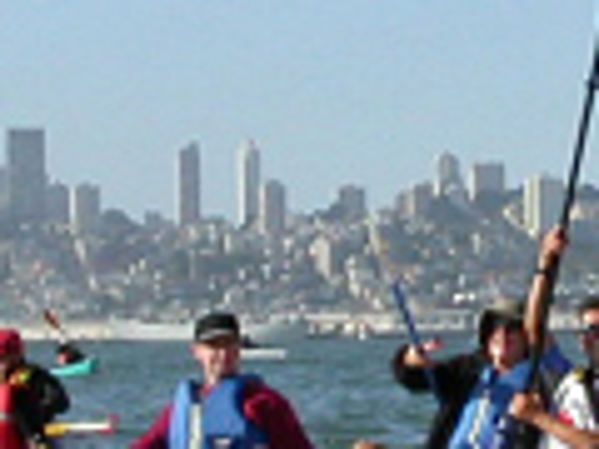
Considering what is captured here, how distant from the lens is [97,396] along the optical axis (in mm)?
53611

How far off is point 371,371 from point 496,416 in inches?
2101

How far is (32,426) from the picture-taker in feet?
48.8

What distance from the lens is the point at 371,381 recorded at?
58.8m

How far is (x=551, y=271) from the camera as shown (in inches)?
612

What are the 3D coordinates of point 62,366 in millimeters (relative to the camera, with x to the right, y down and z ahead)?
(-3838, 2311, 50028)

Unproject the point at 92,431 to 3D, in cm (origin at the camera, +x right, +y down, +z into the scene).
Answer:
(-202, 203, 3014)

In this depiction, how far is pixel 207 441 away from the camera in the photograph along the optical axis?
14.8 meters

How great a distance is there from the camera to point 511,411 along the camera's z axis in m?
15.0

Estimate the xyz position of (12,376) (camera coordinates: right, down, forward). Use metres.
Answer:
(-1.40, 0.75, 15.12)

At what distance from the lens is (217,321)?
14.4 metres

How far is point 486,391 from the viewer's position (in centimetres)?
1576

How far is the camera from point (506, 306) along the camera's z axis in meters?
15.5
